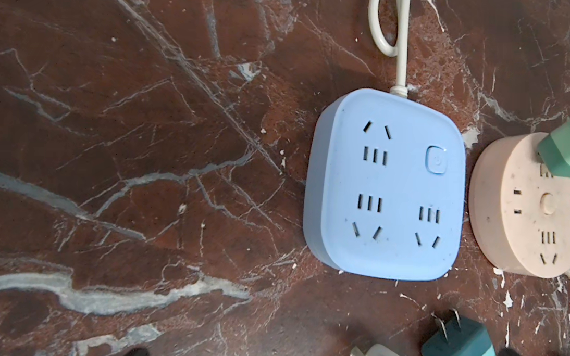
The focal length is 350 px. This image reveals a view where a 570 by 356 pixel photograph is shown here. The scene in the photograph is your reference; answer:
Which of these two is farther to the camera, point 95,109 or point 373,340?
point 373,340

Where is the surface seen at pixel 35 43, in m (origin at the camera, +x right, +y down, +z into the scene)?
(-0.112, -0.057, 0.173)

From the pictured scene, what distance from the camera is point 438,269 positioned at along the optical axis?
7.93 inches

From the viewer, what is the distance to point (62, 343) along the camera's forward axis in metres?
0.170

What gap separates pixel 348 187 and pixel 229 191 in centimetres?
6.5

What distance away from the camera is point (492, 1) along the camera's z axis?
27.3 centimetres

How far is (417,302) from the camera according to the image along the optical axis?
232 millimetres

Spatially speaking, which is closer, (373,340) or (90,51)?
(90,51)

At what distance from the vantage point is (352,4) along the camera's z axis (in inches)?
9.00

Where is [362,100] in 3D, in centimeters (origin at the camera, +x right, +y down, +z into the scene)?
(4.4, -4.0, 19.2)

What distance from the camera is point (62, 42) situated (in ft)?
0.578

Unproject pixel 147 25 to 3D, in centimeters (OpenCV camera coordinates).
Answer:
(-6.9, -7.3, 18.8)

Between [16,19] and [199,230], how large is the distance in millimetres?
121

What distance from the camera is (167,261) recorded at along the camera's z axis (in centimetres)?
18.4

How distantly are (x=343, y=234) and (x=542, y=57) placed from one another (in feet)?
0.866

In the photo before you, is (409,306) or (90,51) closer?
(90,51)

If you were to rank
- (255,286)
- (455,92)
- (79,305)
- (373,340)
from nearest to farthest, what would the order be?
(79,305)
(255,286)
(373,340)
(455,92)

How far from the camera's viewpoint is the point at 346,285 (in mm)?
215

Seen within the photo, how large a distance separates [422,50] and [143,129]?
0.192 m

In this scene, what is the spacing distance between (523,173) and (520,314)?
111 millimetres

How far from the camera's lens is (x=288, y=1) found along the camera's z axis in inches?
8.42

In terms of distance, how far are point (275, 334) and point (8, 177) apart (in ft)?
0.473

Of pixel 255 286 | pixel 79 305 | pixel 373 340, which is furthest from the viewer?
pixel 373 340
